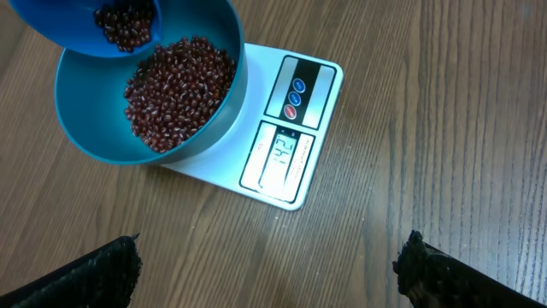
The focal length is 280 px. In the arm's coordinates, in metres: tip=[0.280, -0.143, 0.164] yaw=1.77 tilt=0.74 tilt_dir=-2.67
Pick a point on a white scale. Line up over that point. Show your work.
White scale: pixel (259, 162)
Going straight down, the gripper lands at: (316, 235)
Offset right in the image ≈ -0.051 m
Offset up in the image ≈ 0.067 m
Image right, in the arm's axes = (cos(yaw), sin(yaw)) = (cos(1.77), sin(1.77)) = (-0.198, 0.980)
Image up, in the arm's axes = (-sin(yaw), cos(yaw)) = (-0.980, -0.198)
Move = offset right × image right + offset up × image up = -0.051 × (-0.198, 0.980) + 0.067 × (-0.980, -0.198) = (-0.056, -0.063) m
Target = tip + move = (0.280, -0.143) + (-0.056, -0.063) = (0.224, -0.206) m
Distance to move = √((-0.056)² + (-0.063)²) = 0.084 m
Lined up to begin with (within 0.02 m)? 0.084 ≥ 0.02, so no
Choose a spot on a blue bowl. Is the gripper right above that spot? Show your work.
Blue bowl: pixel (91, 78)
Going straight down, the gripper lands at: (316, 235)
Offset right in the image ≈ -0.197 m
Offset up in the image ≈ 0.140 m
Image right, in the arm's axes = (cos(yaw), sin(yaw)) = (cos(1.77), sin(1.77)) = (-0.198, 0.980)
Image up, in the arm's axes = (-sin(yaw), cos(yaw)) = (-0.980, -0.198)
Move = offset right × image right + offset up × image up = -0.197 × (-0.198, 0.980) + 0.140 × (-0.980, -0.198) = (-0.098, -0.221) m
Target = tip + move = (0.280, -0.143) + (-0.098, -0.221) = (0.182, -0.364) m
Distance to move = √((-0.098)² + (-0.221)²) = 0.242 m
Lined up (within 0.02 m)? 0.242 ≥ 0.02, so no
